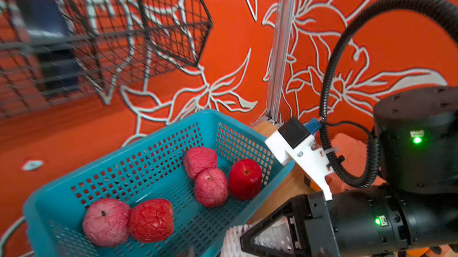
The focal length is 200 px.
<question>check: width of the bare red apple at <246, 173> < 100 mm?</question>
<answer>yes</answer>
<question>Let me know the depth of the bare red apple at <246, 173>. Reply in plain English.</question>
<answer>From the viewpoint of this photo, the bare red apple at <246, 173> is 399 mm away.</answer>
